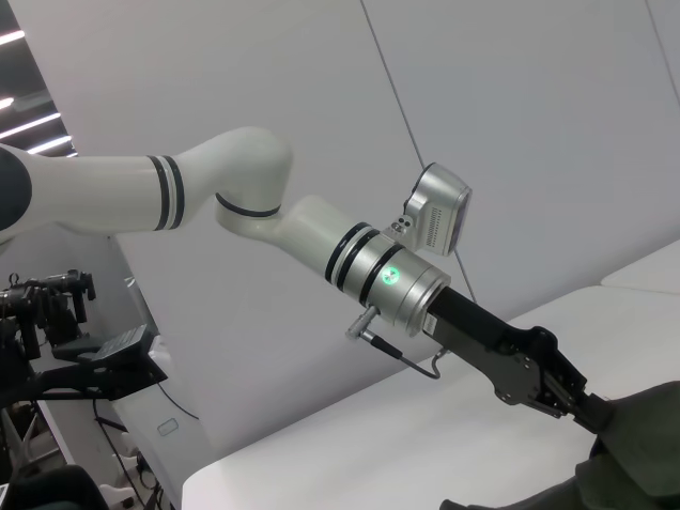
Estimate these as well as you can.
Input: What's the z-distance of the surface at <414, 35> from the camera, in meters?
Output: Roughly 0.854 meters.
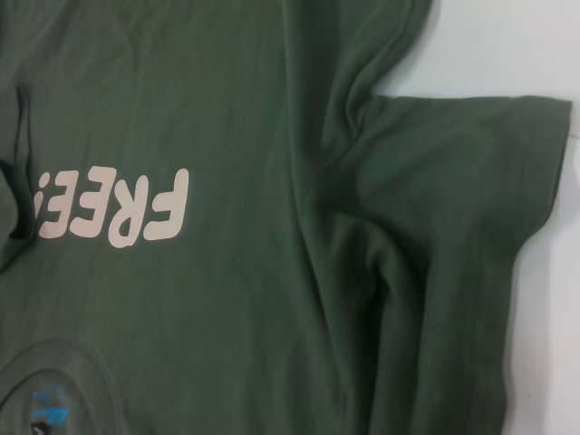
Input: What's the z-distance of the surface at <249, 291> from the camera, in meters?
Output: Roughly 0.302 meters.
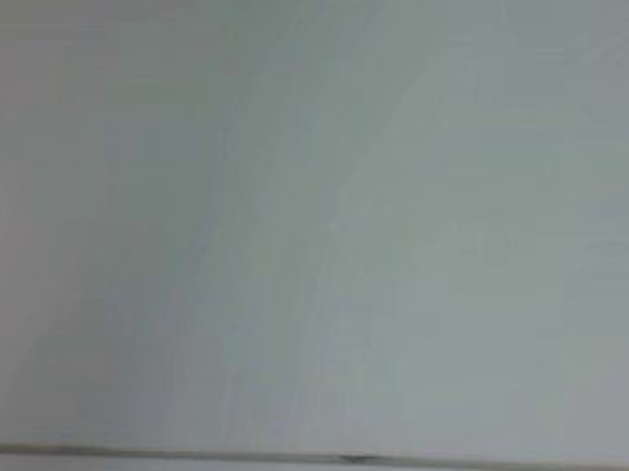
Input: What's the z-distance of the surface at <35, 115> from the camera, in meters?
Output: Roughly 0.620 meters.
